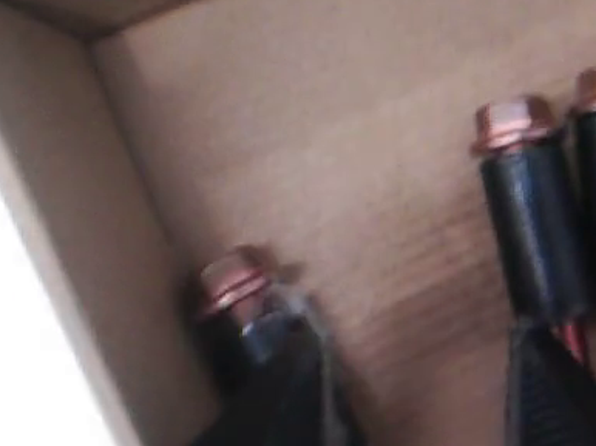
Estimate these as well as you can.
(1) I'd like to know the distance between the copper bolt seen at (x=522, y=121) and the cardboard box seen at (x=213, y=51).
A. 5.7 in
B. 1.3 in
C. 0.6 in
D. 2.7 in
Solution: D
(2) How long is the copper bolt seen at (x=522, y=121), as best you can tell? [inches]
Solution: 0.6 in.
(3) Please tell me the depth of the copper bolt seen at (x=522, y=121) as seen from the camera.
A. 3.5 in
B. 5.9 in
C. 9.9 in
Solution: B
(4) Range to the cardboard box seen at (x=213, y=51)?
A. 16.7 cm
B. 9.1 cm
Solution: A
